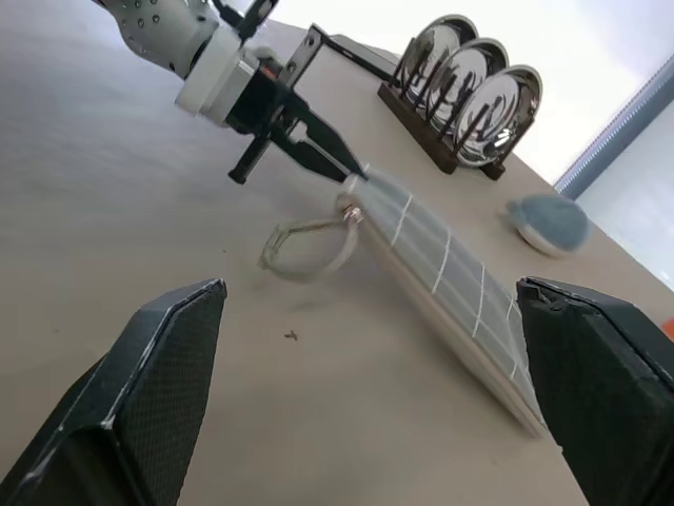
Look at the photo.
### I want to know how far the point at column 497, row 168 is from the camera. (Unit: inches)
The camera is 24.7 inches from the point at column 497, row 168.

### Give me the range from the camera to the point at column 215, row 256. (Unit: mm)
Estimated at 284 millimetres.

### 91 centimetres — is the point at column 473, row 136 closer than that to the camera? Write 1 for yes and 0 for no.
1

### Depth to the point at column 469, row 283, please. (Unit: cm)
Estimated at 30.8 centimetres.

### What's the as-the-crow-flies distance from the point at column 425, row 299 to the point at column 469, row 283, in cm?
Roughly 5.0 centimetres in a straight line.

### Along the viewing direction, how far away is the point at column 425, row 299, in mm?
Its depth is about 279 millimetres.

